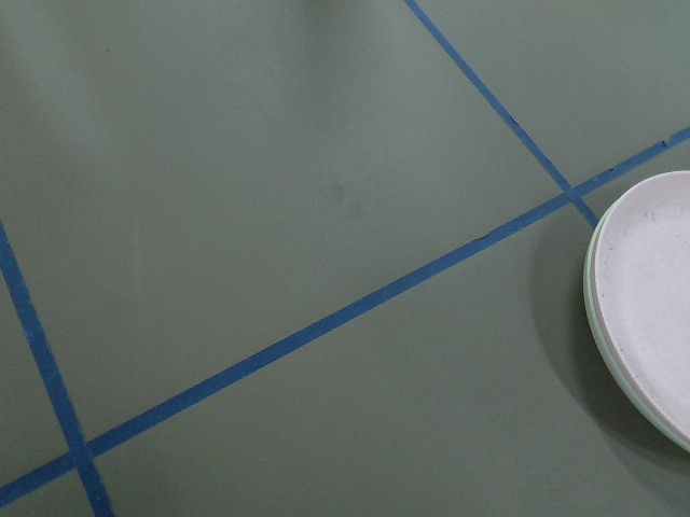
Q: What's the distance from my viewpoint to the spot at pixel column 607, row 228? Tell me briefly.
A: Measured from the camera, the spot at pixel column 607, row 228 is 36.6 cm away.
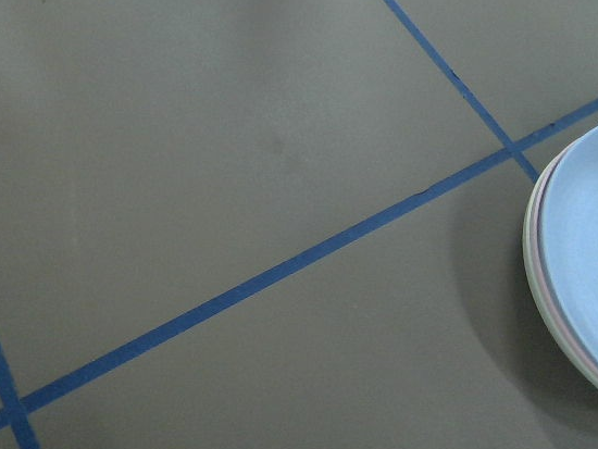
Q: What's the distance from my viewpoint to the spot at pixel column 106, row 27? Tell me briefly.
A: Measured from the camera, the spot at pixel column 106, row 27 is 38.9 cm away.
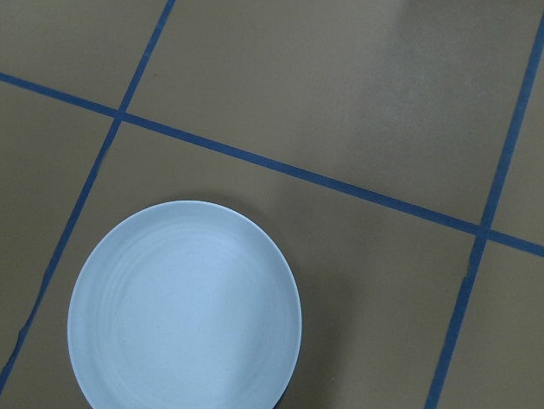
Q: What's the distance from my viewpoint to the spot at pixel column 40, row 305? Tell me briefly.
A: Measured from the camera, the spot at pixel column 40, row 305 is 42.9 cm away.
